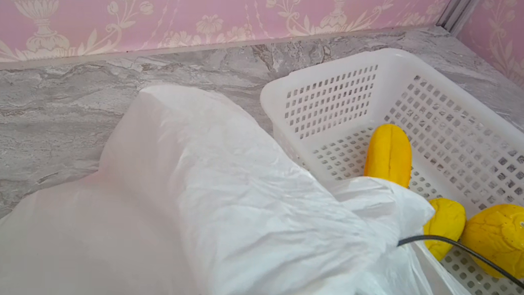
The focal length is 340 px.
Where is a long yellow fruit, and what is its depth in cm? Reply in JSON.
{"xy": [388, 154], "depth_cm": 42.4}
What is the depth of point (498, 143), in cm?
40.7
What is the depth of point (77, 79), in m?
0.532
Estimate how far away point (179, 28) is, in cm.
62.0
